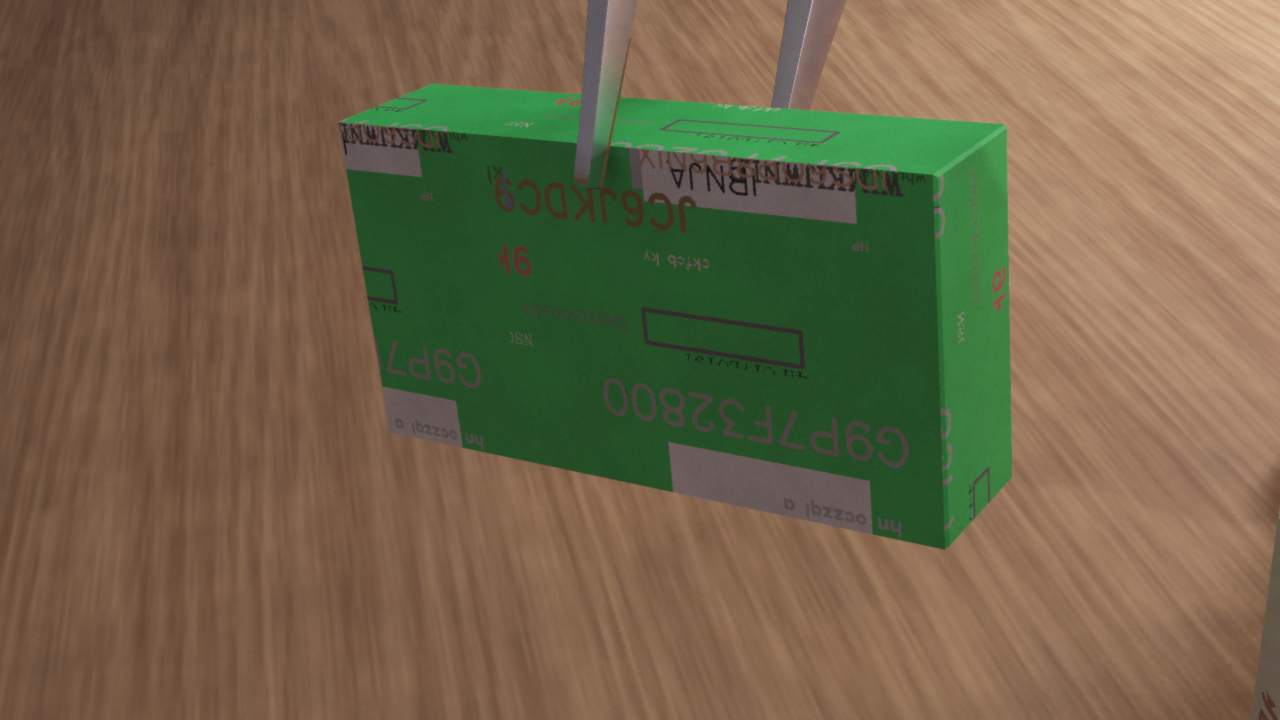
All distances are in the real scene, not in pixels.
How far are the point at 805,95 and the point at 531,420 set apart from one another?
12.0cm

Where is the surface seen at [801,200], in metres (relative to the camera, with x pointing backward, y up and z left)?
(-0.392, 0.036, -0.036)

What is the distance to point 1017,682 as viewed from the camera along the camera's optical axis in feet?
2.036

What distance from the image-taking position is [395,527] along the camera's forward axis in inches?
28.78

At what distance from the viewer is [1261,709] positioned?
0.452 m

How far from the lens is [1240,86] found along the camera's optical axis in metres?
1.092

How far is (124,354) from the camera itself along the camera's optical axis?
0.881m

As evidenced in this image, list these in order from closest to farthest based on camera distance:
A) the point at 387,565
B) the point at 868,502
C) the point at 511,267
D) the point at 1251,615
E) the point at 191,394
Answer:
the point at 868,502 → the point at 511,267 → the point at 1251,615 → the point at 387,565 → the point at 191,394

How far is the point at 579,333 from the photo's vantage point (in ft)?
1.454

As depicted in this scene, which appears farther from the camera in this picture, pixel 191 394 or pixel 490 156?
pixel 191 394

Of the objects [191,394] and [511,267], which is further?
[191,394]

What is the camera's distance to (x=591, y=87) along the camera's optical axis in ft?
1.341

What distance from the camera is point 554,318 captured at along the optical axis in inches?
17.56

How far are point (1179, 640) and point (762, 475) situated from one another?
27.4 cm

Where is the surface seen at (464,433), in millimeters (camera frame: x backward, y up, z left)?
(-480, -20, 48)

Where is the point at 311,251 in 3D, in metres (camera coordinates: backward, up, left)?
(-0.972, 0.060, 0.182)

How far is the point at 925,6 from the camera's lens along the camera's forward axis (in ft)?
4.151

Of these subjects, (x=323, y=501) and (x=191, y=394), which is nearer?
(x=323, y=501)

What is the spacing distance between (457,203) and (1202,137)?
0.695m

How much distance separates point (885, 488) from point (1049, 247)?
0.538 m

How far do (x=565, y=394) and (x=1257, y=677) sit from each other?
0.195 meters

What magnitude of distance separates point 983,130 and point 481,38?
0.910m

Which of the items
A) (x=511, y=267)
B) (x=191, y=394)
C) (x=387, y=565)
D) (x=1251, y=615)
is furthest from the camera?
(x=191, y=394)
